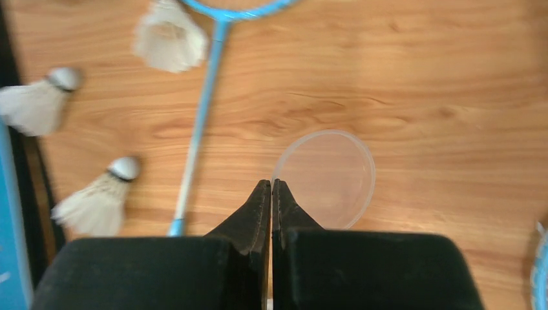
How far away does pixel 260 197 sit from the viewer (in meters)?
0.114

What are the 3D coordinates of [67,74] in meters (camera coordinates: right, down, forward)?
(-0.241, -0.093, 0.325)

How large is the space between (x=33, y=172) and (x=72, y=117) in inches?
3.95

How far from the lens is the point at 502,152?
8.21 inches

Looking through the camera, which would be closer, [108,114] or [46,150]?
[108,114]

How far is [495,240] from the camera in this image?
0.691 feet

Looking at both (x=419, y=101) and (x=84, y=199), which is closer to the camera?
(x=419, y=101)

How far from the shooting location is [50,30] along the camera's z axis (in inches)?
14.13

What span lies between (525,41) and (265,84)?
20.5 cm

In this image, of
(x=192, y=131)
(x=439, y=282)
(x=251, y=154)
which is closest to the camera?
(x=439, y=282)

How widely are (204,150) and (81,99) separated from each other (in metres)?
0.188

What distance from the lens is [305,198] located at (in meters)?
0.251

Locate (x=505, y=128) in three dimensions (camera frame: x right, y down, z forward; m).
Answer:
(0.177, -0.019, 0.208)

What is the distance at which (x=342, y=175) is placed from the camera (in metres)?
0.244

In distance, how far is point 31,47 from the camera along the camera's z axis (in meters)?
0.370

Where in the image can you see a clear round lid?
[329, 177]

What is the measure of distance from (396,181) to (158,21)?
248 millimetres

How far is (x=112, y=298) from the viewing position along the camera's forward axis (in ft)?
0.099
